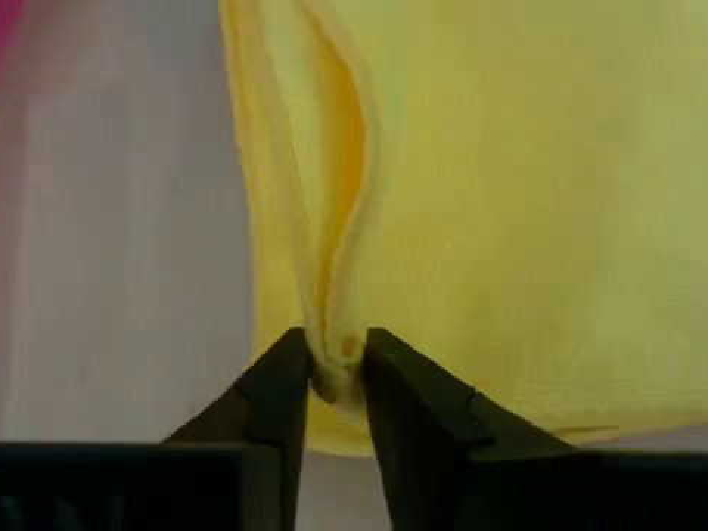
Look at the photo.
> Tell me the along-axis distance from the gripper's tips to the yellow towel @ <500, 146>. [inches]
2.1 in
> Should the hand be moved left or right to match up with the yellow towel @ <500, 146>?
right
